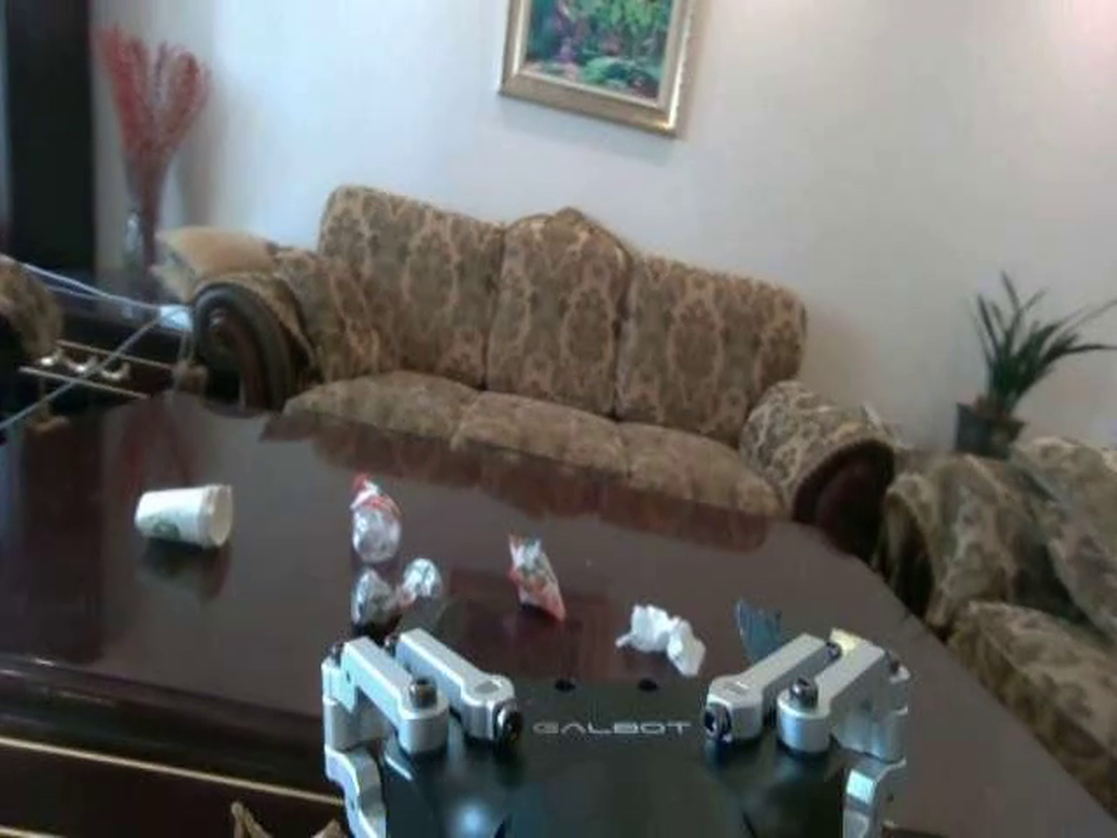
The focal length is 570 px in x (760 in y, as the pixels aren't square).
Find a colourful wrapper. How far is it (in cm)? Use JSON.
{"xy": [536, 575], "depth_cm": 88.0}
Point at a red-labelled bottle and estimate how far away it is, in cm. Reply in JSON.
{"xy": [376, 519], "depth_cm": 92.4}
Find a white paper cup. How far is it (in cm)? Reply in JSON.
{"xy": [185, 514], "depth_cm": 82.4}
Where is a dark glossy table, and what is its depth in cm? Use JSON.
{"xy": [194, 603], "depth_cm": 74.0}
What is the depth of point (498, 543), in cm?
107.2
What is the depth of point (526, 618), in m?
0.868
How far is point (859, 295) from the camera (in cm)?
273.0
